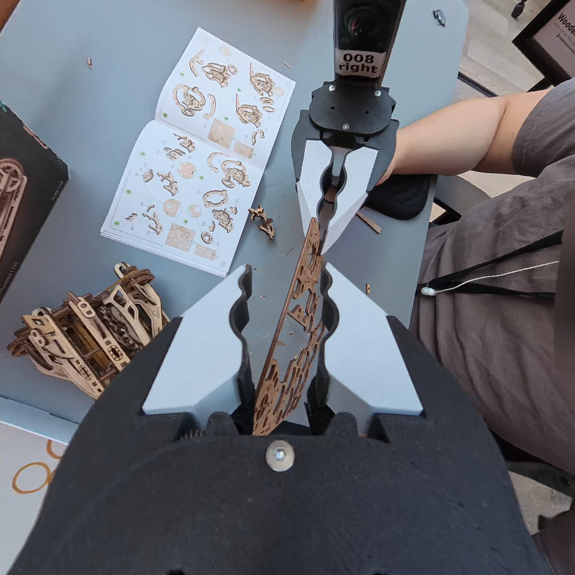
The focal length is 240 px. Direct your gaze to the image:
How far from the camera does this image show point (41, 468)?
233 millimetres

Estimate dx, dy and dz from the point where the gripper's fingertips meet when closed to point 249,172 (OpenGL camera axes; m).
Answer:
(-0.048, 0.132, -0.154)

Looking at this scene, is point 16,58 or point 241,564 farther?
point 16,58

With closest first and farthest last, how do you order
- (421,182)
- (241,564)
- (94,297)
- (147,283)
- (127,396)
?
1. (241,564)
2. (127,396)
3. (94,297)
4. (147,283)
5. (421,182)

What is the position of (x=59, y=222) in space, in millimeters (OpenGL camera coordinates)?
(-242, 68, -256)

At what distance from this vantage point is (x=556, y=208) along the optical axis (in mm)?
269

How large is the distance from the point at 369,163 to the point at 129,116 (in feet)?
0.934

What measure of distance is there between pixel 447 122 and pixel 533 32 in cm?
45.1

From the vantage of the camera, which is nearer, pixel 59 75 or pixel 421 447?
pixel 421 447

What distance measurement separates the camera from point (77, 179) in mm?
264

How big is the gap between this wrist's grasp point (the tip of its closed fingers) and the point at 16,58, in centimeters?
38.6

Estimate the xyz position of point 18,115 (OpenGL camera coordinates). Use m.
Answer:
(-0.284, 0.182, -0.255)

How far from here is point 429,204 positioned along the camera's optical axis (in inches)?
15.67

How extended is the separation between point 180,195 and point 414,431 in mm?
307

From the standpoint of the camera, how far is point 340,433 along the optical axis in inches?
2.24

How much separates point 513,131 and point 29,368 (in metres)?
0.641

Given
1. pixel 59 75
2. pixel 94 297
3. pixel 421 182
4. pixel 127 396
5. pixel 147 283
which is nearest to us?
pixel 127 396

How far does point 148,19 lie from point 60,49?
10.9cm

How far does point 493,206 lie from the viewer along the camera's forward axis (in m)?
0.352

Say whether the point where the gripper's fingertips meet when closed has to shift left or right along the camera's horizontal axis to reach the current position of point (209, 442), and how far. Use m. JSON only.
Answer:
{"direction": "left", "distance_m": 0.016}

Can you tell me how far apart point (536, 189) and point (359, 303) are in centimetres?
36.5

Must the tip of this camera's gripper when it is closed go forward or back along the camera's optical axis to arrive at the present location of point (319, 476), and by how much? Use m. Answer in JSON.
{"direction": "back", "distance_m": 0.106}

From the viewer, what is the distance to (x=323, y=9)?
0.376 meters

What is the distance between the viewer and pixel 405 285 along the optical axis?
371mm

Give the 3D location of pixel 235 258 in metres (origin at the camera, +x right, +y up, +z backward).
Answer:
(-0.066, 0.037, -0.305)

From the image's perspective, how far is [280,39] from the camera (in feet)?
1.149

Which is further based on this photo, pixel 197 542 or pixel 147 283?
pixel 147 283
